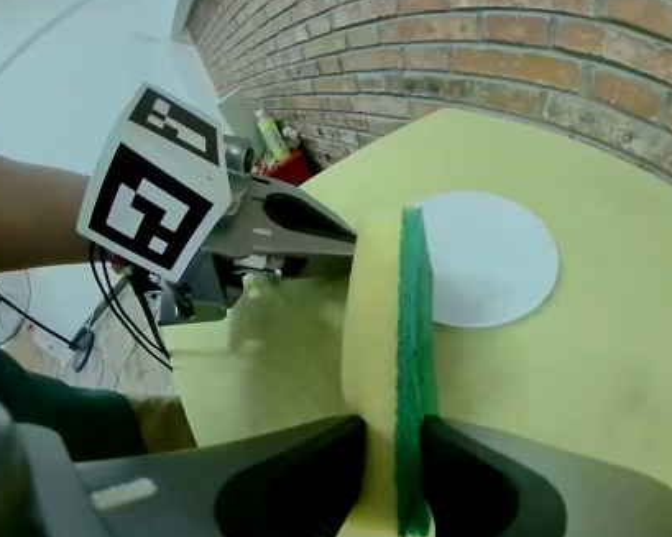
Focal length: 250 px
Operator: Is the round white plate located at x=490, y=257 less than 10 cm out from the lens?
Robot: No.
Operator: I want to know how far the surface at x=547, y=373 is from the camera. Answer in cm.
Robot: 11.4 cm.
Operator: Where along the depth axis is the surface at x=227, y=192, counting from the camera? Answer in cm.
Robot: 12.2 cm.
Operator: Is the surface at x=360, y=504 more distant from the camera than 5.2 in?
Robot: No.
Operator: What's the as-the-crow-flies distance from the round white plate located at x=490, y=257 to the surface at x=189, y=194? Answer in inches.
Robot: 8.3 in.
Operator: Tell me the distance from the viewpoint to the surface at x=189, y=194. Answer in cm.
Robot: 11.5 cm.
